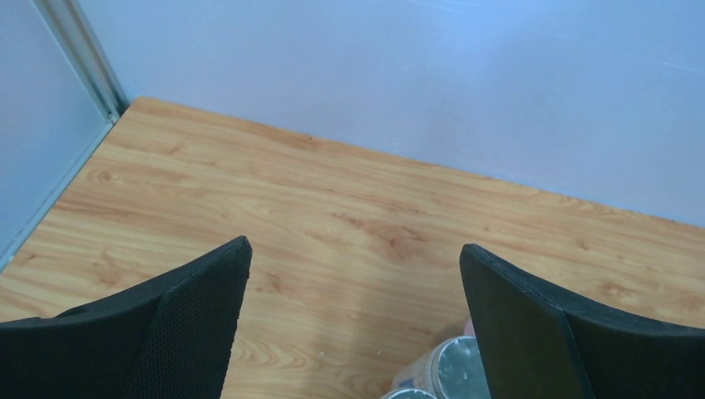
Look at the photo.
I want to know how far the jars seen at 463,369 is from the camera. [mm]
Approx. 261 millimetres
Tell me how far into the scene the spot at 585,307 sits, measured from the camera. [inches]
Approx. 3.3 inches
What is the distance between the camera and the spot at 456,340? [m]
Approx. 0.273 metres
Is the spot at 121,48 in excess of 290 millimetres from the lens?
Yes
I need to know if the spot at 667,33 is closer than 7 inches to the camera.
No
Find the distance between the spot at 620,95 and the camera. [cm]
Approx. 41.8 centimetres
